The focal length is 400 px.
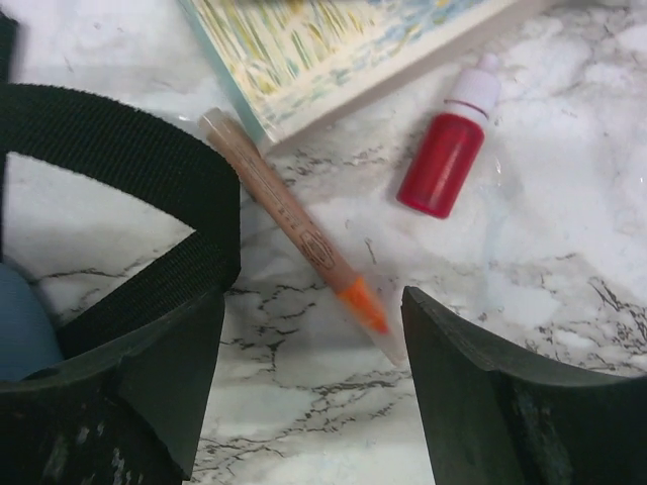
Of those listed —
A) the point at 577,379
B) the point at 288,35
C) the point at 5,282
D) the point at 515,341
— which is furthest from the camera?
the point at 515,341

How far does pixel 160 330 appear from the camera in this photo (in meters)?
0.10

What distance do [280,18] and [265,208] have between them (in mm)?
63

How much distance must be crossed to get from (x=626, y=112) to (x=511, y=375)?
0.474ft

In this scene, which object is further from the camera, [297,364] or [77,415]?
[297,364]

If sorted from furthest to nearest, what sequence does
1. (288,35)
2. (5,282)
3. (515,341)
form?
(515,341) → (5,282) → (288,35)

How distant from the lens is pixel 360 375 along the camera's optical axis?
168 mm

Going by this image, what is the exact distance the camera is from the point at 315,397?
169mm

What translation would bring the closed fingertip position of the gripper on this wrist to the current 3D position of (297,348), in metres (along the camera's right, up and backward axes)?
(-0.006, -0.023, -0.015)

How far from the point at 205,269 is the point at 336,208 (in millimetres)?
55

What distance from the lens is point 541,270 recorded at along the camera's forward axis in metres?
0.16

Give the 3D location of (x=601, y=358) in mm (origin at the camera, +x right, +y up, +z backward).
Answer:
(122, -50, -173)

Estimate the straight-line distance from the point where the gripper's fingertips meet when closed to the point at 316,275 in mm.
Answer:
13

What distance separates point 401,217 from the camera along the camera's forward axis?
15.7 centimetres

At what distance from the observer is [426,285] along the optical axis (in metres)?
0.16

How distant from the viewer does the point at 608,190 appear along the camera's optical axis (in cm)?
16.0

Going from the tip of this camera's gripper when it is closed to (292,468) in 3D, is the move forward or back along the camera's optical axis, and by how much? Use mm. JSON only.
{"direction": "forward", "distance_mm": 25}

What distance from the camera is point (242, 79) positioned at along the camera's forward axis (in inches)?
4.73

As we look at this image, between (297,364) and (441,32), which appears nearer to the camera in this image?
(441,32)

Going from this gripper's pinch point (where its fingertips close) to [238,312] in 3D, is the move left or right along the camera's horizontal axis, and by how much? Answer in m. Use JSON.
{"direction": "left", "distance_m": 0.030}

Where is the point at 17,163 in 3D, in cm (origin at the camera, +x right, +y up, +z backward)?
(-11.4, 3.0, -14.5)

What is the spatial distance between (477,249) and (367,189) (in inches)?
2.04

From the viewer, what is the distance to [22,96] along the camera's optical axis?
12.5cm

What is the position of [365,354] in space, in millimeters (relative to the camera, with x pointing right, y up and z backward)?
(16, -46, -166)

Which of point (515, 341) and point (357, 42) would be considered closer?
point (357, 42)

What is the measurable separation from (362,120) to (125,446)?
12.4 cm
